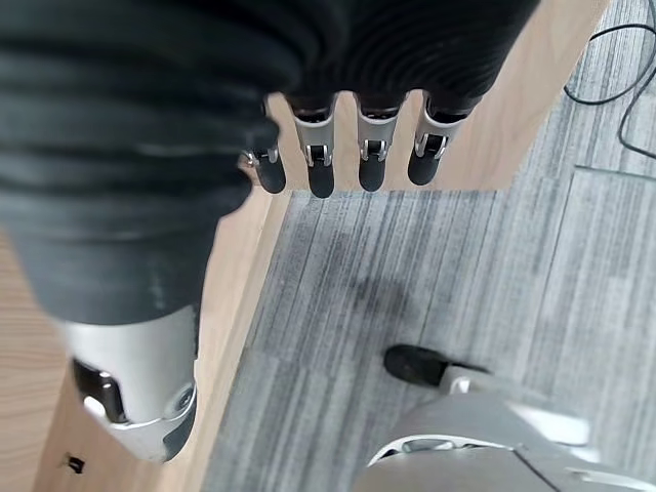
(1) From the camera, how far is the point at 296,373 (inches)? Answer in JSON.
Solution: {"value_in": 23.1}
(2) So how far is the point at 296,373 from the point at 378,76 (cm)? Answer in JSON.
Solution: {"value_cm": 56.9}
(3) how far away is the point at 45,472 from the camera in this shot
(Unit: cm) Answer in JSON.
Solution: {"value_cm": 53.1}
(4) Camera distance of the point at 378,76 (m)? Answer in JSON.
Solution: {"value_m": 0.076}
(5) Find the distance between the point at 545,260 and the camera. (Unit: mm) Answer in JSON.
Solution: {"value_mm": 518}
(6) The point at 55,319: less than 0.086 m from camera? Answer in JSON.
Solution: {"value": true}
